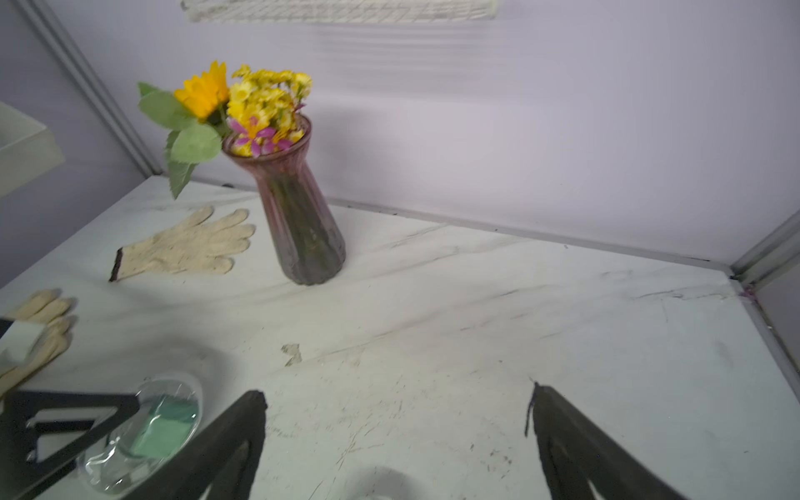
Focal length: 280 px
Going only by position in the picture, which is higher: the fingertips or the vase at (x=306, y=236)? The vase at (x=306, y=236) is higher in the picture.
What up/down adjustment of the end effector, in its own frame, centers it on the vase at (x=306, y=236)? Shift 0.08 m down.
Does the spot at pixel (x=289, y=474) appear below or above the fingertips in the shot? In the shot, the spot at pixel (x=289, y=474) is below the fingertips.
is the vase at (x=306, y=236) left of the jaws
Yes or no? Yes.
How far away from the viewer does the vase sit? Its depth is about 0.38 m.
